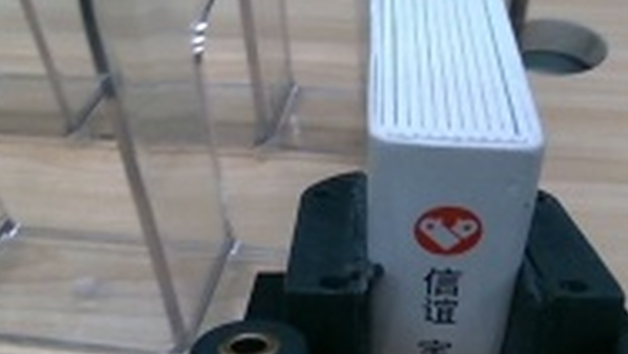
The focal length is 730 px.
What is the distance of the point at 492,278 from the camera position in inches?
2.98

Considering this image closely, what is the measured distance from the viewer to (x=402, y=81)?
2.90 inches

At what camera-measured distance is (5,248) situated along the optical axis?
0.818 ft

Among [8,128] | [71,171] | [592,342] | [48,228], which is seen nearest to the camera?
[592,342]

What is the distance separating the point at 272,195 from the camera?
264mm

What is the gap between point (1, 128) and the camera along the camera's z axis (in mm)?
309

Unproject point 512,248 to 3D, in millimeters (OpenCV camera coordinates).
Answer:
(21, 7, 74)

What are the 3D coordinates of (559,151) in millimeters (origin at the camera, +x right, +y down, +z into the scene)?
(93, -9, 269)

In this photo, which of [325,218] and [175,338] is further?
[175,338]

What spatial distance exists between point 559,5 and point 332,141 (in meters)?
0.153

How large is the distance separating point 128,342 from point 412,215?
6.50 inches

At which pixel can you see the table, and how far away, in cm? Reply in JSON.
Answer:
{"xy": [566, 48], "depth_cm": 32.6}

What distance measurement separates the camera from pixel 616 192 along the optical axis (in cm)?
25.0

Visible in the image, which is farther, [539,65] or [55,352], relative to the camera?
[539,65]

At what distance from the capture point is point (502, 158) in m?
0.068

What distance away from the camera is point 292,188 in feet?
0.872

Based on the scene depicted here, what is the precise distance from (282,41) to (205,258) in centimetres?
10.9

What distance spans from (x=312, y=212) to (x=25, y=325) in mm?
165
